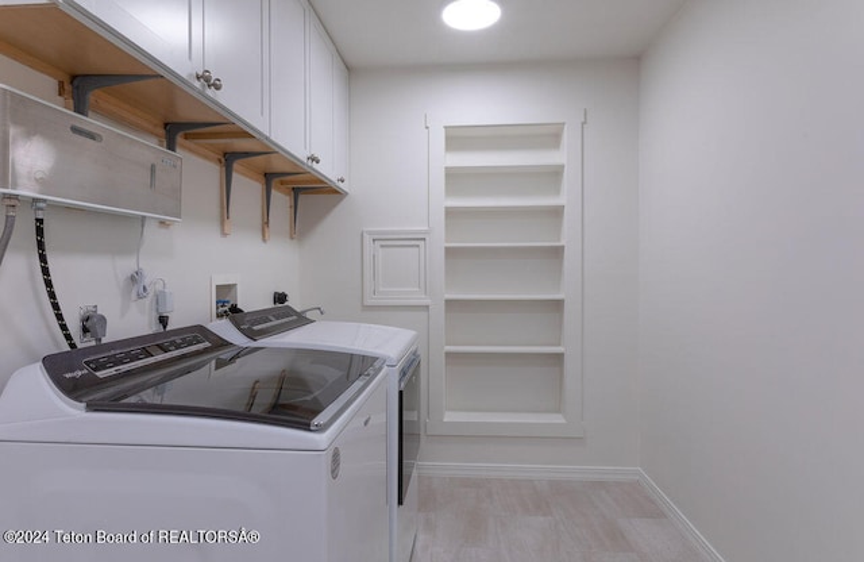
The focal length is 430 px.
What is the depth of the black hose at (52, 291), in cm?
103.8
